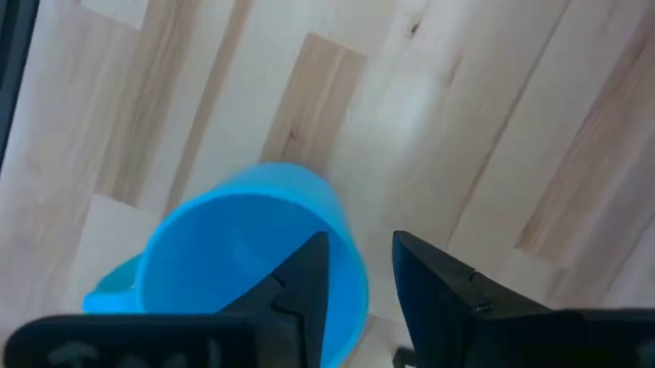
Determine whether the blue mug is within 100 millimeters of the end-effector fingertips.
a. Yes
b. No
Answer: a.
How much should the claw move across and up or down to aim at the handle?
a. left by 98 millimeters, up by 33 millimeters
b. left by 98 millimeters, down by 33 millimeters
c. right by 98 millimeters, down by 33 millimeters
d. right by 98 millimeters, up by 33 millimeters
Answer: b.
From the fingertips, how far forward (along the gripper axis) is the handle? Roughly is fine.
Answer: 12 millimeters
